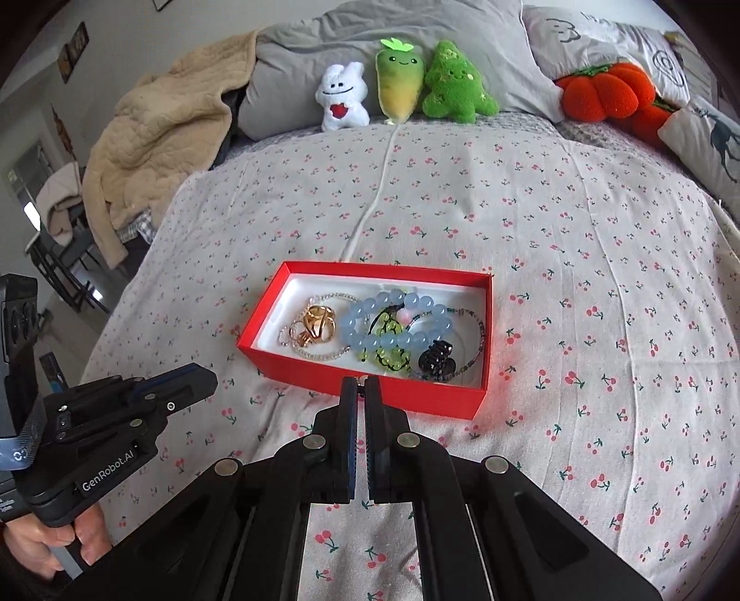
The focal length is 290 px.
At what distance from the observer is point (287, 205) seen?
422mm

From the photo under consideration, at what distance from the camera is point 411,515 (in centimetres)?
15.3

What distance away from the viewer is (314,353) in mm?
212

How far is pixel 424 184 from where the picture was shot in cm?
35.6

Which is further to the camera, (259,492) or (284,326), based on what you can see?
(284,326)

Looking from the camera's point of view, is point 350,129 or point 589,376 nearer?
point 589,376

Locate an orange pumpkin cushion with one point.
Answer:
(606,93)

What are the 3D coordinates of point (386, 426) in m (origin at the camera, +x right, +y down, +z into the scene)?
(0.008, 0.037, 0.087)

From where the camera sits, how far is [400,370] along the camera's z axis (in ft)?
0.620

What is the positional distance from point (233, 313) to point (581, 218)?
0.442 metres

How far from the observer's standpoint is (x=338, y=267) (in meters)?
0.240

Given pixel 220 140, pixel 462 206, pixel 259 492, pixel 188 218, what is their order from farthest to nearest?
1. pixel 220 140
2. pixel 188 218
3. pixel 462 206
4. pixel 259 492

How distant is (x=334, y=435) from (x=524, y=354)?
0.182 m

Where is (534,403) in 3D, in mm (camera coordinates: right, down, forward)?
(127, 67, 174)

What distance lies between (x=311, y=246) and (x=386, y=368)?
0.202 meters

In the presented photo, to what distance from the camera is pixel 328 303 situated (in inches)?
9.45

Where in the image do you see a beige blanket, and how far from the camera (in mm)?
(152, 130), 615 mm

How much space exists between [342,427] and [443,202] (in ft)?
1.051

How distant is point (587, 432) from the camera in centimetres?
14.6
